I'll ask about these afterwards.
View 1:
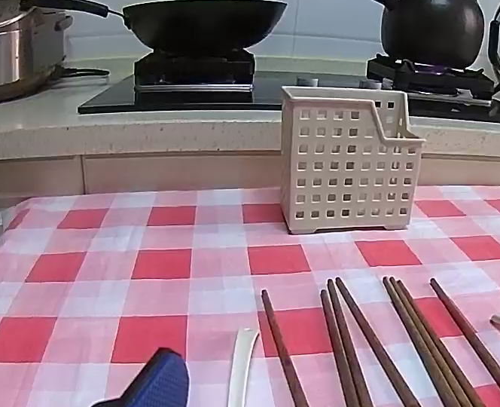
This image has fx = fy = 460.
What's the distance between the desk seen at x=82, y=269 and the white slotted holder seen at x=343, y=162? 0.286 m.
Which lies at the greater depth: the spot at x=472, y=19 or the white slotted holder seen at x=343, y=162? The spot at x=472, y=19.
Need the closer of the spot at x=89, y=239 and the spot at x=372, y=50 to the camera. The spot at x=89, y=239.
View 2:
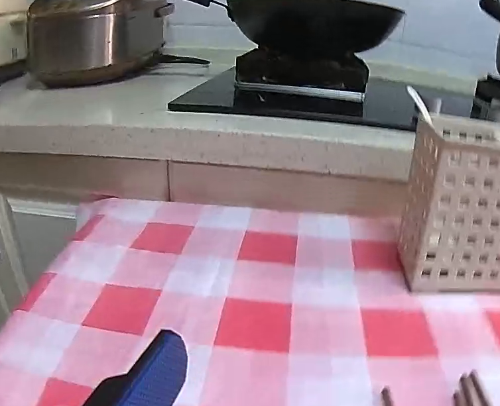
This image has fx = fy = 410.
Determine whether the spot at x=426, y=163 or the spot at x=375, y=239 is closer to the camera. The spot at x=426, y=163.
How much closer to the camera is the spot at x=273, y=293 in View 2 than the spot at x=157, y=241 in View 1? 0.144 m.
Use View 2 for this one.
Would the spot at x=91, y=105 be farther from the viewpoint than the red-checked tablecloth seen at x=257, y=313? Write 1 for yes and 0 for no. 1
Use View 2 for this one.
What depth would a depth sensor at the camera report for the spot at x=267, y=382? 0.257 m.
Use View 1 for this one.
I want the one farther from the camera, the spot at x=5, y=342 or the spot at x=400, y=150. The spot at x=400, y=150.
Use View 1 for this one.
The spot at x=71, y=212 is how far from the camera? 0.562 m.
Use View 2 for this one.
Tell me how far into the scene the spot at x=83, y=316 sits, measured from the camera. 0.313 m.
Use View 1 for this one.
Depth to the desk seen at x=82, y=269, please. 0.433 m.
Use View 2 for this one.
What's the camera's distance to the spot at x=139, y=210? 0.482 m.
